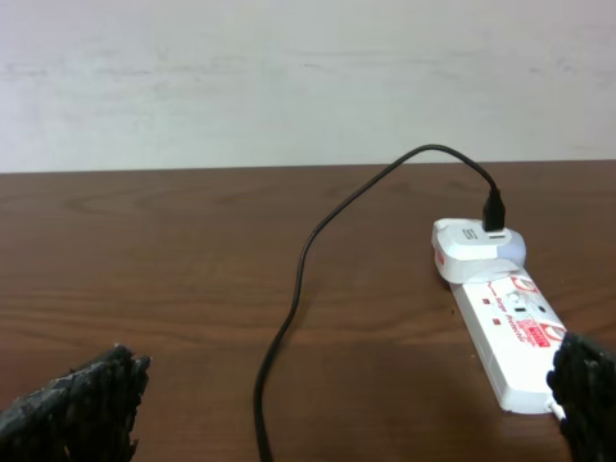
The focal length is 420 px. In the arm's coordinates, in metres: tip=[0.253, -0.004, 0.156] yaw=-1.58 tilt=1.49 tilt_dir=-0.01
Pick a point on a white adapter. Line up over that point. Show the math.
White adapter: at (512, 321)
Spot straight below the gripper: below the picture
Error right in the picture ≈ 0.128 m
Error up in the picture ≈ 0.168 m
Picture right, in the arm's axes = (cos(yaw), sin(yaw)) = (cos(-1.58), sin(-1.58)) = (-0.009, -1.000)
Picture up, in the arm's axes = (-sin(yaw), cos(yaw)) = (1.000, -0.009)
Move = error right · picture right + error up · picture up = 0.128 · (-0.009, -1.000) + 0.168 · (1.000, -0.009) = (0.167, -0.130) m
New position = tip + move = (0.253, -0.004) + (0.167, -0.130) = (0.420, -0.134) m
Length of the move = √(0.167² + (-0.130)²) = 0.212 m
Lined up before moving (within 0.02 m)? 0.212 ≥ 0.02, so no
